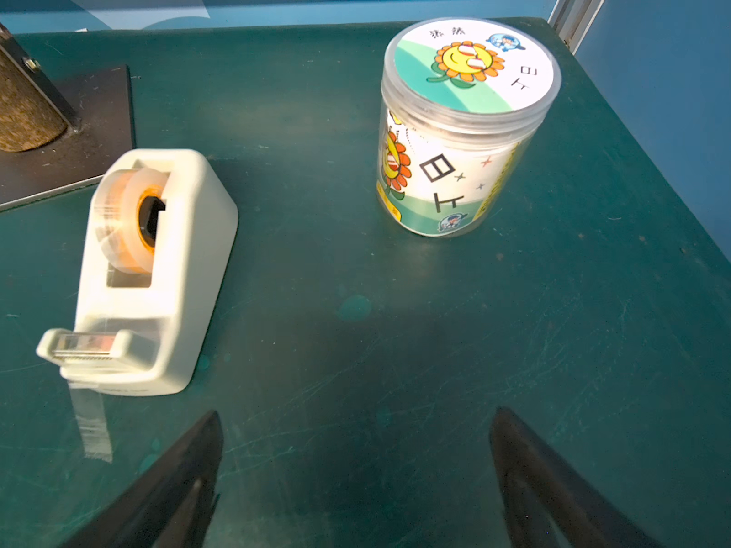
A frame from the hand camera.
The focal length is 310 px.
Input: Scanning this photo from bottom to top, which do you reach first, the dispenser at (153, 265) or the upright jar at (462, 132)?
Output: the dispenser
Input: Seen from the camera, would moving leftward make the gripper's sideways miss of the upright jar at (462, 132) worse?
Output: yes
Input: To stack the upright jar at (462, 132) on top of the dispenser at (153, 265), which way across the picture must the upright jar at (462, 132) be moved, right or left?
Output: left
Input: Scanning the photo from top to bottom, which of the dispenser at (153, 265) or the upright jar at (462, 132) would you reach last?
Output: the dispenser
